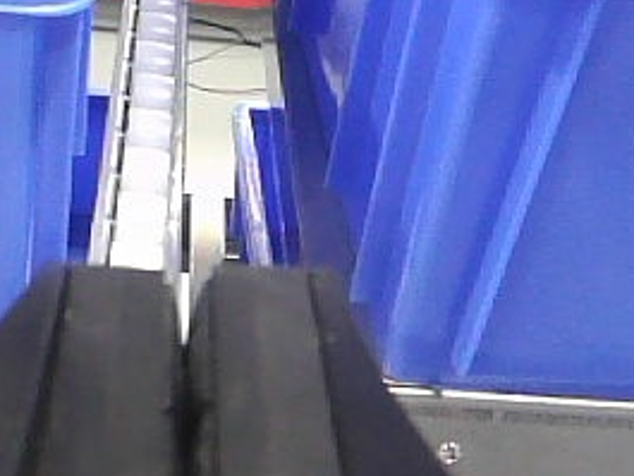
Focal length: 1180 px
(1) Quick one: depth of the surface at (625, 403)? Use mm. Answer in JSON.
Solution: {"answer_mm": 433}
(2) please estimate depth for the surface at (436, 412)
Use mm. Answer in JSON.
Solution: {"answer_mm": 423}
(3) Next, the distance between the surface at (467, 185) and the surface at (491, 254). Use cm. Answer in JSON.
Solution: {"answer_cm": 2.6}
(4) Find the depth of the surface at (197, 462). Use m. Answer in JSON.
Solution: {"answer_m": 0.092}
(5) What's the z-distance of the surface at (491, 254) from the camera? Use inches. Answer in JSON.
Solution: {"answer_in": 15.0}
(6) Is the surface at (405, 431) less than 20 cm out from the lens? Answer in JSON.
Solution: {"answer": true}
